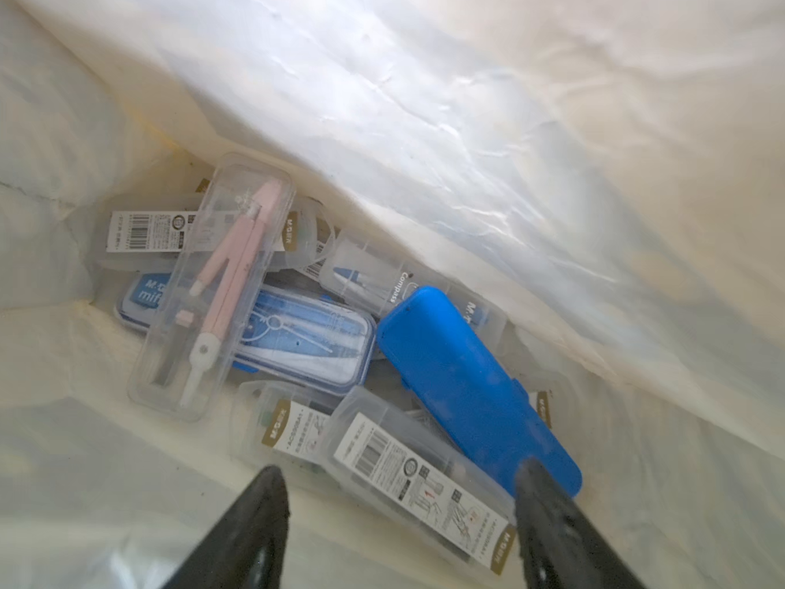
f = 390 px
Determine whether the gripper is lined up with the blue case at (476, 392) to a tolerance of 3.1 cm. Answer yes or no.

No.

how much further forward from the jaw tips to the blue case at (476, 392)
Give it in centimeters.

9.7 cm.

